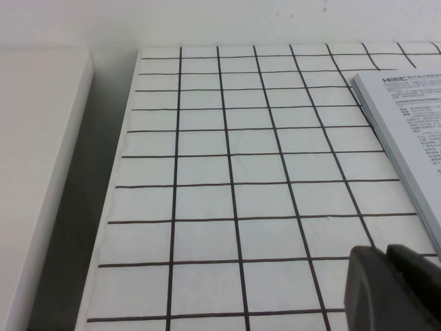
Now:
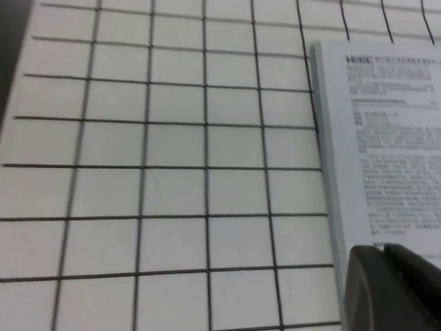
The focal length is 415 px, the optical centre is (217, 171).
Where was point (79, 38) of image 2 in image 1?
[168, 89]
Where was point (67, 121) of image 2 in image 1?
[166, 132]
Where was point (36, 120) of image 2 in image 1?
[142, 133]
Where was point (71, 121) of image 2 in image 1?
[169, 131]
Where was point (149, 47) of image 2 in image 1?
[221, 90]
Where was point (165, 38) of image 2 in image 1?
[231, 85]
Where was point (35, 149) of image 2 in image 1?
[143, 149]
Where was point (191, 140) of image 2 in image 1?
[264, 138]
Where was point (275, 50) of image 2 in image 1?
[321, 84]
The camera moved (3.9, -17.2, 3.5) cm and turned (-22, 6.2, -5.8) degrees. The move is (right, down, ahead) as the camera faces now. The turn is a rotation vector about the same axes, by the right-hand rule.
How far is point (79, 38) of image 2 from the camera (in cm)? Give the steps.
In image 1: (168, 89)
Lens distortion: small
Without the rotation = (168, 89) rotated by (22, -6.2, 5.8) degrees = (128, -113)
Parallax in y = -113 − 38 = -151 px
Pixels from centre = -113 − 171 = -284 px
Depth = (focal length × move down − pixels from centre × move ahead) ÷ parallax = (415 × (-17.2) − (-284) × 3.5) ÷ (-151) = (-7138 − (-994)) ÷ (-151) = -6144 ÷ (-151) = 40.7 cm
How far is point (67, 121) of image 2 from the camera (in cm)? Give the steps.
In image 1: (166, 132)
Lens distortion: small
Without the rotation = (166, 132) rotated by (22, -6.2, 5.8) degrees = (123, -55)
Parallax in y = -55 − 121 = -176 px
Pixels from centre = -55 − 171 = -226 px
Depth = (focal length × move down − pixels from centre × move ahead) ÷ parallax = (415 × (-17.2) − (-226) × 3.5) ÷ (-176) = (-7138 − (-791)) ÷ (-176) = -6347 ÷ (-176) = 36.1 cm
